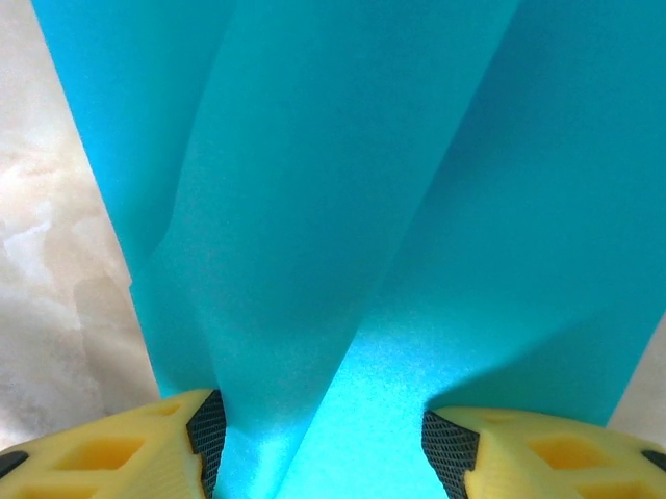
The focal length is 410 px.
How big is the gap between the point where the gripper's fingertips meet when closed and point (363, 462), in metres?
0.015

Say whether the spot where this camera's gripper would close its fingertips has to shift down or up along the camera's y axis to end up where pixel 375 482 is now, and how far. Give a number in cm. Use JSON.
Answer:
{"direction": "down", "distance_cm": 2.0}

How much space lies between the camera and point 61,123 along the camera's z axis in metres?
0.069

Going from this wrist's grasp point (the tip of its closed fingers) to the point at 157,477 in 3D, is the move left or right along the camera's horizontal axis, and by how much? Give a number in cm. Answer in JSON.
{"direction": "left", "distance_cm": 2.8}

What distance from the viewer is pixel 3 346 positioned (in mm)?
115

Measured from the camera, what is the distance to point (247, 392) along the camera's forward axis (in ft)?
0.304

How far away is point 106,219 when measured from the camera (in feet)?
0.256

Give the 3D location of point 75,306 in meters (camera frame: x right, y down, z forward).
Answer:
(-0.060, 0.012, 0.095)

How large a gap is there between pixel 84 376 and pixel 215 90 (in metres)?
0.091

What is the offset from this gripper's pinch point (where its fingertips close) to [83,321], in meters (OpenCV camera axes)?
(-0.060, -0.019, 0.004)

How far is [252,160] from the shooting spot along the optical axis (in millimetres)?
66

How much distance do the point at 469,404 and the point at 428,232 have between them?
38mm

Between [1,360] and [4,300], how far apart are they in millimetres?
30

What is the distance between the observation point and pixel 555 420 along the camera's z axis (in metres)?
0.073

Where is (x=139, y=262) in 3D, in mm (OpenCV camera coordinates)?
(-40, 2, 84)

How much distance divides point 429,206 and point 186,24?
0.044 m

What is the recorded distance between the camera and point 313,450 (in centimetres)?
9.9

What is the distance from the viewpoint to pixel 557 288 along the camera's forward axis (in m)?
0.064

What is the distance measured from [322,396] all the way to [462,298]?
1.53 inches

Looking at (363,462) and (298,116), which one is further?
(363,462)

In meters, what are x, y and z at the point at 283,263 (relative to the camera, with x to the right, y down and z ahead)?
(-0.009, 0.002, 0.074)

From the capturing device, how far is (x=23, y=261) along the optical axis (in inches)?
3.61

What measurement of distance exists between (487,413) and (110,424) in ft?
0.227

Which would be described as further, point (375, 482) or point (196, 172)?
point (375, 482)
